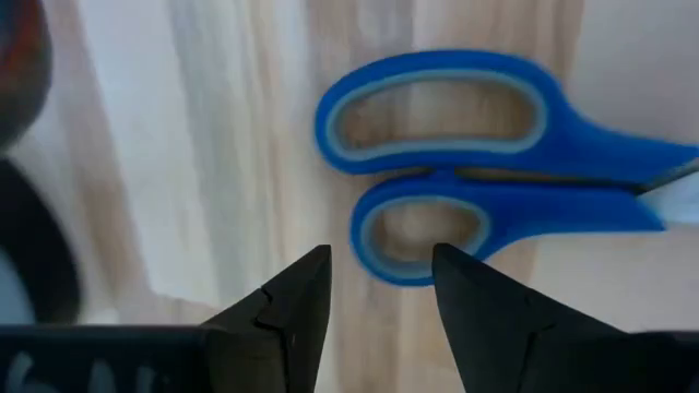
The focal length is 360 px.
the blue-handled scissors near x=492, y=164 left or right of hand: right
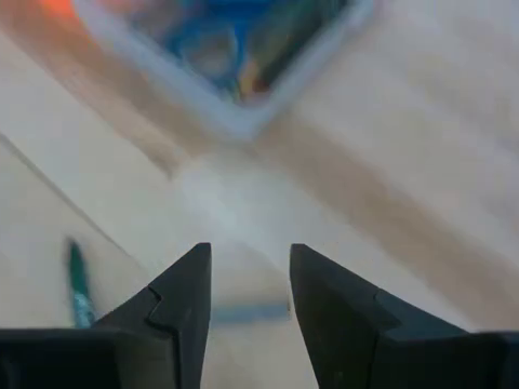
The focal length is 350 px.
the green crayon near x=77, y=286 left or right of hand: left
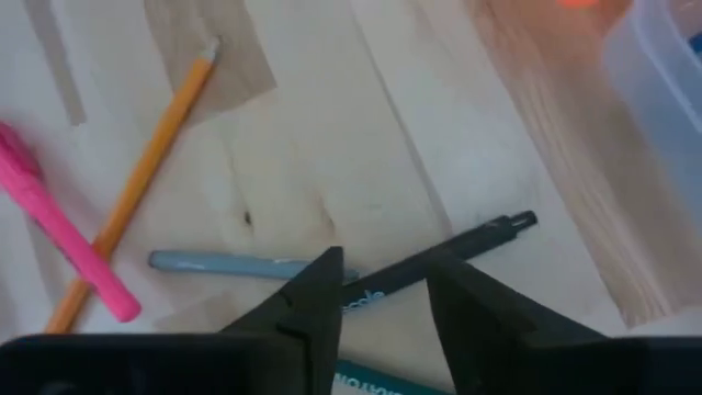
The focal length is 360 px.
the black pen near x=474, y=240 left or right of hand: right
